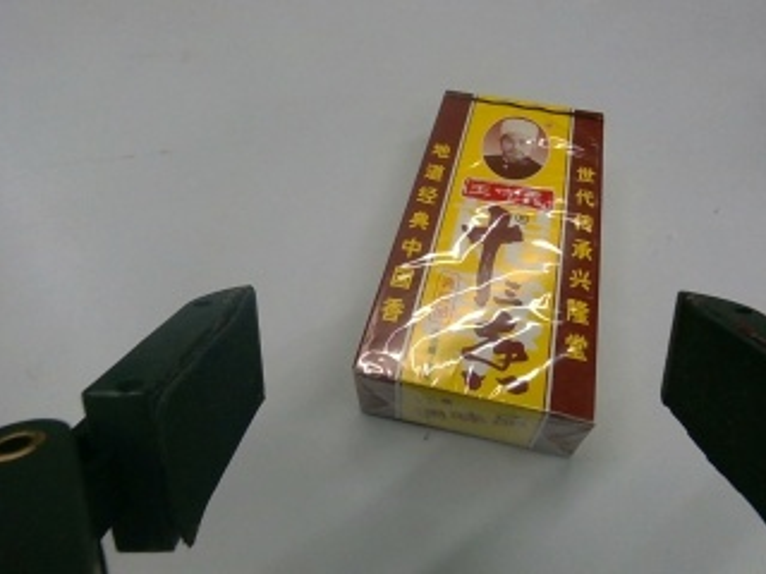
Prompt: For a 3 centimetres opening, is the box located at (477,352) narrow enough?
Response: No

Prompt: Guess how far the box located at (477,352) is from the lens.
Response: 13.0 centimetres

